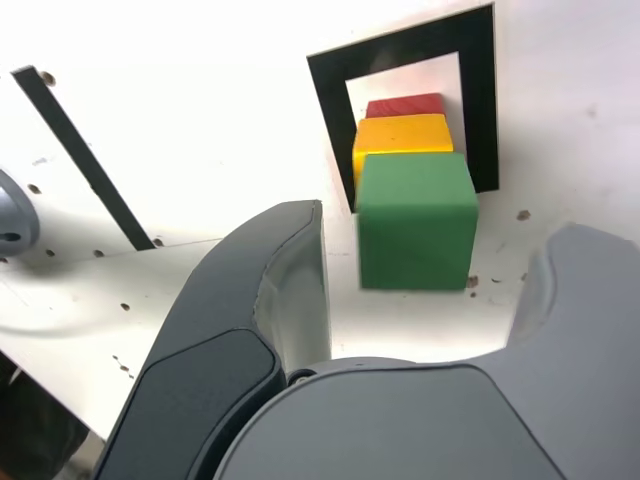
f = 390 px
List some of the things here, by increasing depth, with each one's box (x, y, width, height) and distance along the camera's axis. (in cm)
yellow block: [353, 114, 100, 72], 16.7 cm
red block: [366, 93, 79, 25], 20.7 cm

